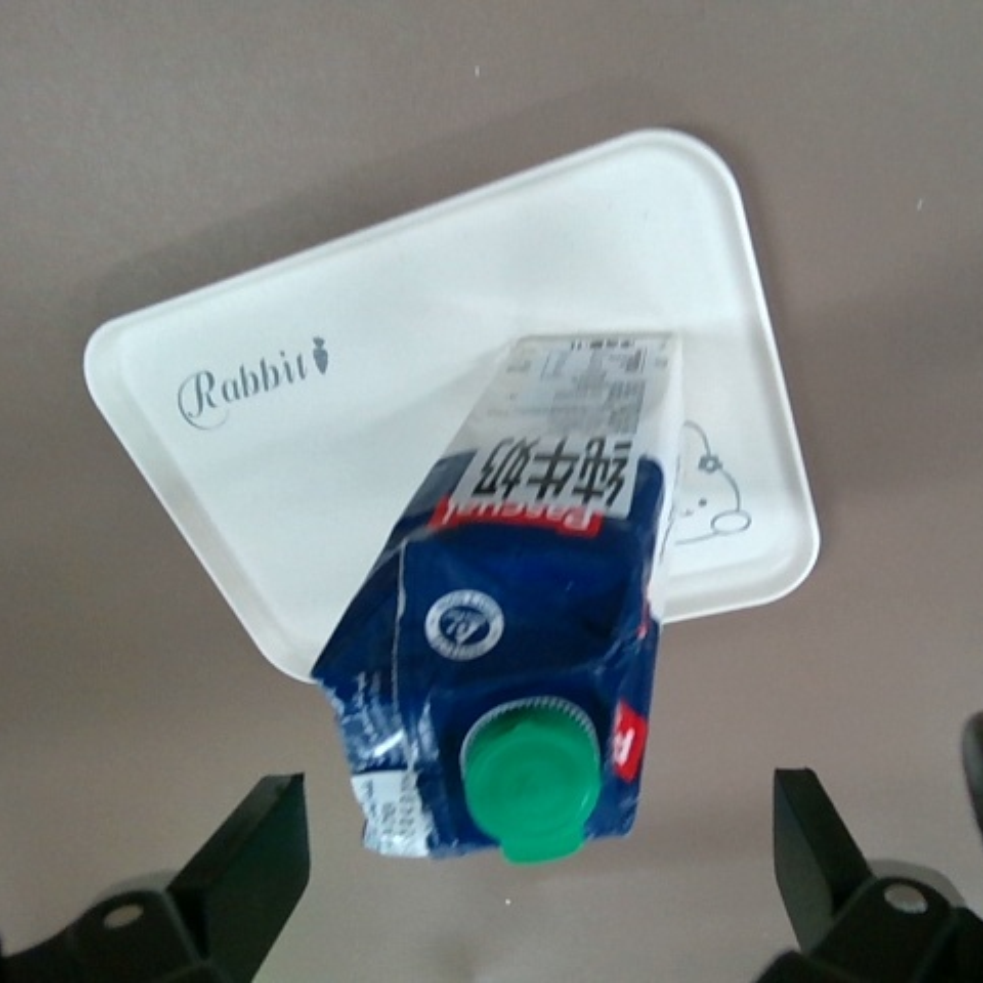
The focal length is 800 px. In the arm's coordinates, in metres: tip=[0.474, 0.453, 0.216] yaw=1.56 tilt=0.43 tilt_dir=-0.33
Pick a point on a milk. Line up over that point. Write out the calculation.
Milk: at (527, 615)
Going straight down, the gripper lands at: (549, 745)
Error right in the picture ≈ -0.009 m
Error up in the picture ≈ 0.018 m
Picture right, in the arm's axes = (cos(yaw), sin(yaw)) = (cos(1.56), sin(1.56)) = (0.011, 1.000)
Picture up, in the arm's axes = (-sin(yaw), cos(yaw)) = (-1.000, 0.011)
Move = error right × picture right + error up × picture up = -0.009 × (0.011, 1.000) + 0.018 × (-1.000, 0.011) = (-0.018, -0.009) m
Target = tip + move = (0.474, 0.453) + (-0.018, -0.009) = (0.456, 0.444) m
Length of the move = √((-0.018)² + (-0.009)²) = 0.02012 m
Lined up already (within 0.02 m)? 0.02012 ≥ 0.02, so no
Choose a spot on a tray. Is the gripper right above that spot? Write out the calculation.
Tray: at (424, 308)
Going straight down, the gripper lands at: (549, 745)
Error right in the picture ≈ -0.087 m
Error up in the picture ≈ 0.037 m
Picture right, in the arm's axes = (cos(yaw), sin(yaw)) = (cos(1.56), sin(1.56)) = (0.011, 1.000)
Picture up, in the arm's axes = (-sin(yaw), cos(yaw)) = (-1.000, 0.011)
Move = error right × picture right + error up × picture up = -0.087 × (0.011, 1.000) + 0.037 × (-1.000, 0.011) = (-0.038, -0.087) m
Target = tip + move = (0.474, 0.453) + (-0.038, -0.087) = (0.436, 0.366) m
Length of the move = √((-0.038)² + (-0.087)²) = 0.095 m
Lined up (within 0.02 m)? 0.095 ≥ 0.02, so no
